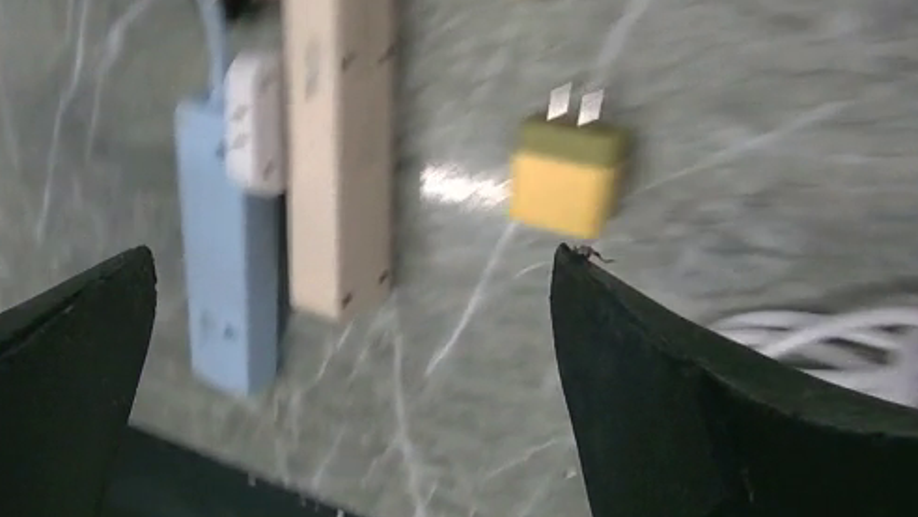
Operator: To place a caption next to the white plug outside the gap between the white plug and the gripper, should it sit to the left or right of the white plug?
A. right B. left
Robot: B. left
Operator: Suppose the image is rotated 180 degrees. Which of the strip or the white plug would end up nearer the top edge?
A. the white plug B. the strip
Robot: A. the white plug
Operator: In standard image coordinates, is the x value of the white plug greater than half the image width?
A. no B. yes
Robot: A. no
